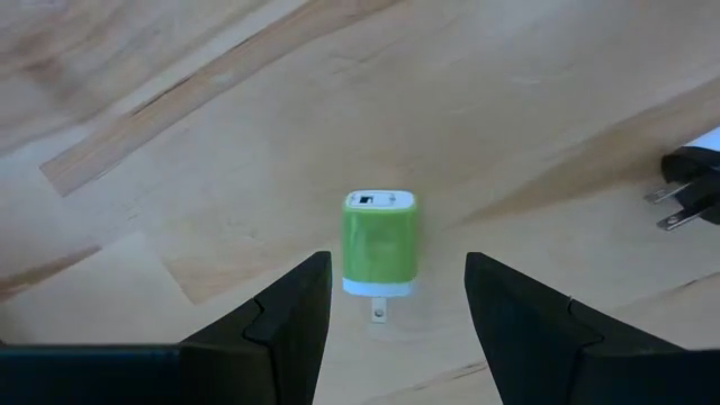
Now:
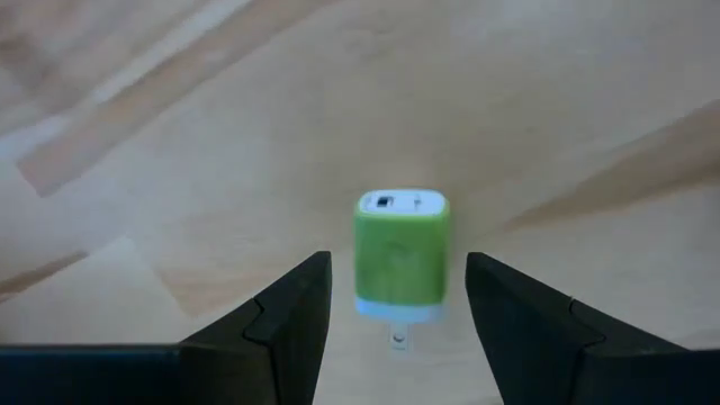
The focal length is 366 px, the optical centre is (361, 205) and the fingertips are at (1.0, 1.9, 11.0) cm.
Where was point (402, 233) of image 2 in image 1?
[381, 224]
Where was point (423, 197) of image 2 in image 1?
[396, 195]
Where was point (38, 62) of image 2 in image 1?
[67, 80]
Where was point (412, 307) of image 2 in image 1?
[389, 284]
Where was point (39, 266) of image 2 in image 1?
[55, 259]
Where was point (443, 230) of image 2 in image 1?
[414, 221]
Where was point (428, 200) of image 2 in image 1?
[400, 198]
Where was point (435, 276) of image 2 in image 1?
[409, 258]
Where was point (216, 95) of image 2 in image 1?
[223, 109]
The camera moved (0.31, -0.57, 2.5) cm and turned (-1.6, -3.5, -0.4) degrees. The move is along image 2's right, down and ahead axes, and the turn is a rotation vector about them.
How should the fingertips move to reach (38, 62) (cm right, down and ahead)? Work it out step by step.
Match in image 1: (67, 80)
Lens distortion: small
Without the rotation = (67, 80) rotated by (1.6, 3.5, 0.4) degrees = (100, 73)
Parallax in x = 100 - 38 = 62 px
Pixels from centre = 100 - 361 = -261 px
Depth = (focal length · move right - pixels from centre · move ahead) / parallax = (366 · 0.31 - (-261) · 2.5) / 62 = (113.46 - (-652.5)) / 62 = 765.96 / 62 = 12.4 cm
Right of the camera ≈ -11.1 cm
Down from the camera ≈ -4.9 cm
Offset = (right, down, depth) - fingertips = (-11.1, -4.9, 12.4) - (1.0, 1.9, 11.0) = (-12.1, -6.8, 1.4) cm
If I closed now, would that point be between the fingertips? no
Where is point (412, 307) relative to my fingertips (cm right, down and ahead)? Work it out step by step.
Match in image 1: (389, 284)
Lens distortion: small
Without the rotation = (389, 284) rotated by (1.6, 3.5, 0.4) degrees = (411, 274)
Parallax in y = 274 - 307 = -33 px
Pixels from centre = 274 - 205 = 69 px
Depth = (focal length · move down - pixels from centre · move ahead) / parallax = (366 · (-0.57) - 69 · 2.5) / (-33) = (-208.62 - 172.5) / (-33) = -381.12 / (-33) = 11.5 cm
Right of the camera = (x - centre x) · depth / focal length = (412 - 361) · 11.5 / 366 = 1.6 cm
Down from the camera = (y - centre y) · depth / focal length = (307 - 205) · 11.5 / 366 = 3.2 cm
Offset = (right, down, depth) - fingertips = (1.6, 3.2, 11.5) - (1.0, 1.9, 11.0) = (0.6, 1.3, 0.5) cm
If I closed now, would that point be between the fingertips? maybe
